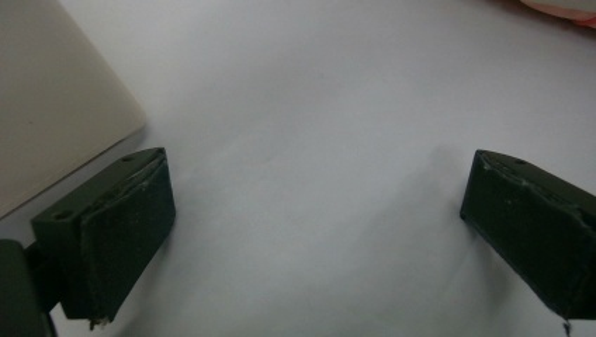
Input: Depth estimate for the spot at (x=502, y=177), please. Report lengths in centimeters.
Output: 7.2
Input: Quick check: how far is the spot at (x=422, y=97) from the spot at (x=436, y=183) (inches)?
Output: 1.4
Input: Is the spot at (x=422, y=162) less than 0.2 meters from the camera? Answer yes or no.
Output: Yes
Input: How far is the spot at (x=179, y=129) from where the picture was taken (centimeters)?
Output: 11.1
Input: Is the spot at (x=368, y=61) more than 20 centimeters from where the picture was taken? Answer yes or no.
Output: No
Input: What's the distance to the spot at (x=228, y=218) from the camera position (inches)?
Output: 3.9
